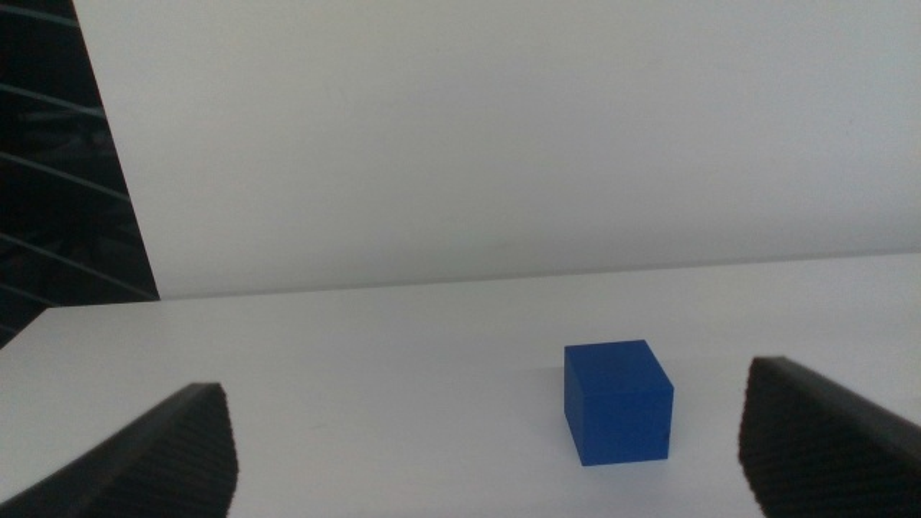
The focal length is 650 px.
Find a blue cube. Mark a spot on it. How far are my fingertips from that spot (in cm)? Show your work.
Where the fingertips would meet: pixel (488, 418), depth: about 11.9 cm
Blue cube: pixel (619, 389), depth: about 35.5 cm
Ahead = object depth - fingertip depth = 35.5 - 11.9 = 23.6 cm
Right of the fingertips: about 7.9 cm
Down from the fingertips: about 4.1 cm
Straight-line distance = sqrt(ahead^2 + right^2 + down^2) = sqrt(23.6^2 + 7.9^2 + 4.1^2) = 25.2 cm
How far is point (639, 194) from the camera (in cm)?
61.6
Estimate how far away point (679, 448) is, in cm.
38.5
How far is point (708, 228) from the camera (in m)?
0.634
